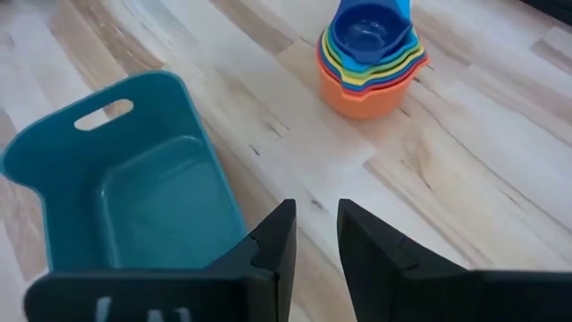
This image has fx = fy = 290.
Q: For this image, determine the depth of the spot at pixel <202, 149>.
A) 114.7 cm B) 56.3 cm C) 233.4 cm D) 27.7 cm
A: D)
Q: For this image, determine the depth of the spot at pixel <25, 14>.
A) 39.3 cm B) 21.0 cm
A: A)
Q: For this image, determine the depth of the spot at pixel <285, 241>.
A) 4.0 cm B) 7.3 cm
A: B)
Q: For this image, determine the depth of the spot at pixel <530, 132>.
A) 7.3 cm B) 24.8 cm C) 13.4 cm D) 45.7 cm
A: B)
